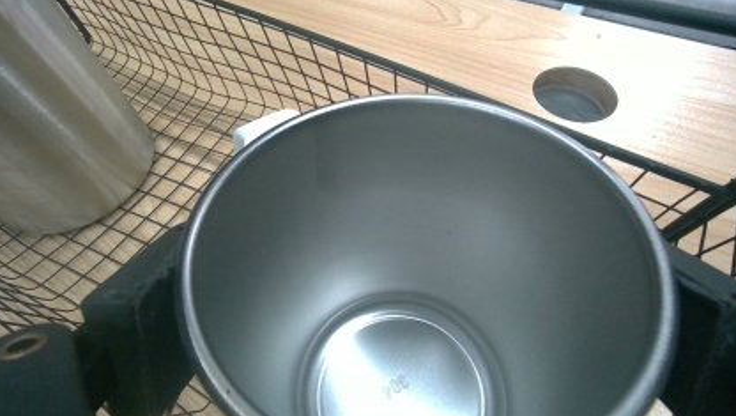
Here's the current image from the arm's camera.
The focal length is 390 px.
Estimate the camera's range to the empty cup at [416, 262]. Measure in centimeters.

About 11 centimeters.

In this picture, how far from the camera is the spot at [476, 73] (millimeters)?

It's 254 millimeters away.

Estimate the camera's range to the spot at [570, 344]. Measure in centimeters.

8 centimeters, roughly.

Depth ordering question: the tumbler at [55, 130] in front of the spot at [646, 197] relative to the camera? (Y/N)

Y.

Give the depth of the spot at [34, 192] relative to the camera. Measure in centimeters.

Roughly 18 centimeters.

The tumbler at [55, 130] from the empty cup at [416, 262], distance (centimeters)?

Somewhere around 17 centimeters.

